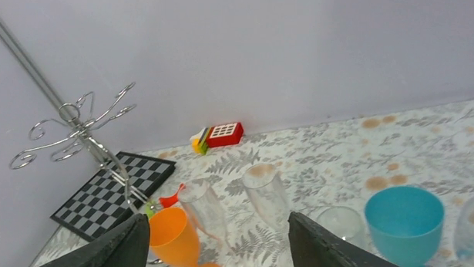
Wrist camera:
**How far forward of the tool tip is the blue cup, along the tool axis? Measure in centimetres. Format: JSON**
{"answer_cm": 15.9}

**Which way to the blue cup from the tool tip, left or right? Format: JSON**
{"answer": "right"}

